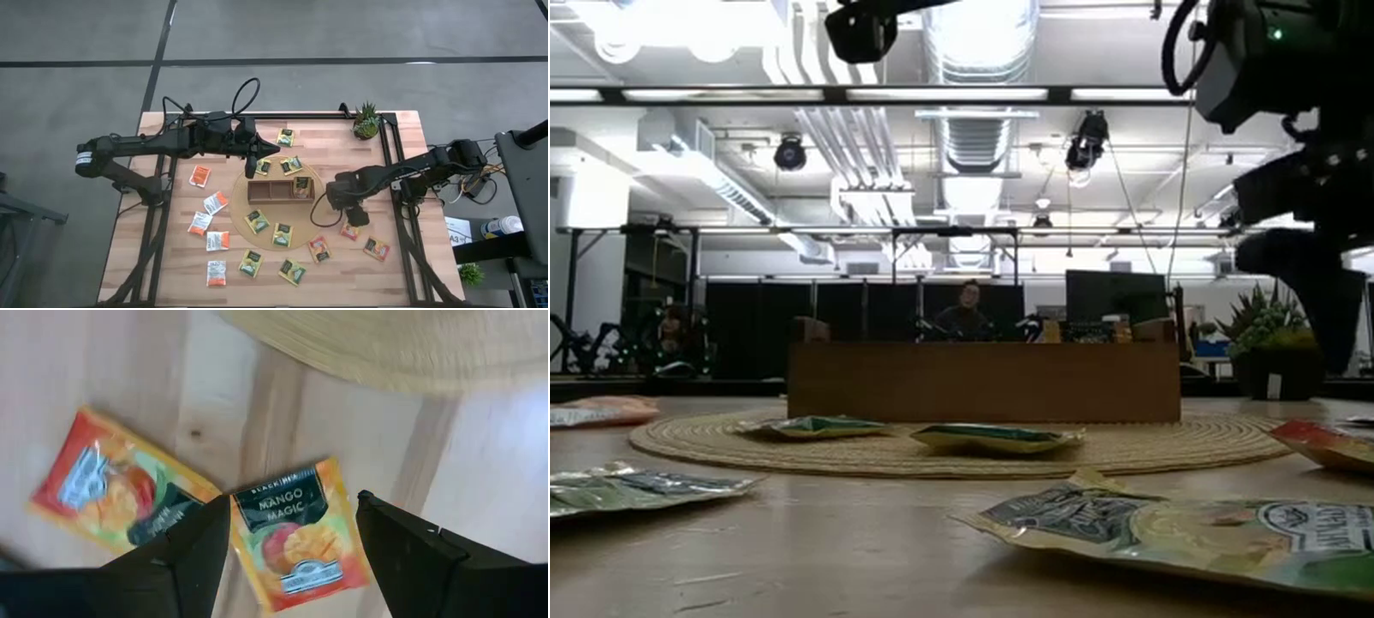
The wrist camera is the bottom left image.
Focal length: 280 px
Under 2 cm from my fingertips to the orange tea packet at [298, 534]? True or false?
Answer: false
